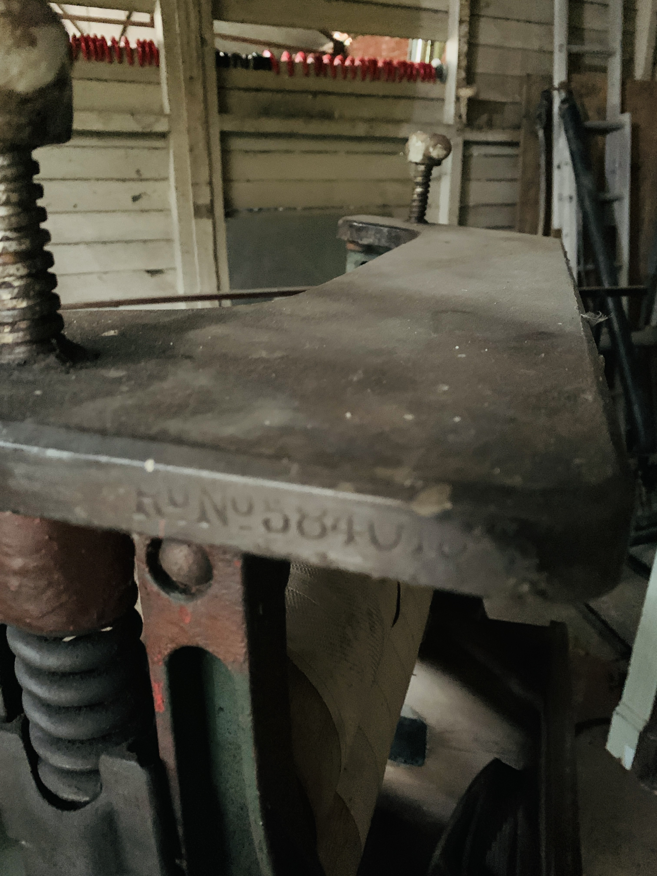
1. is the threaded metal screw rod seen at x=82, y=702 thinner than 9 centimeters across
yep
2. The rusty screw thread seen at x=421, y=191 or the threaded metal screw rod seen at x=82, y=702, farther from camera? Reply in plain English.
The rusty screw thread is the more distant one.
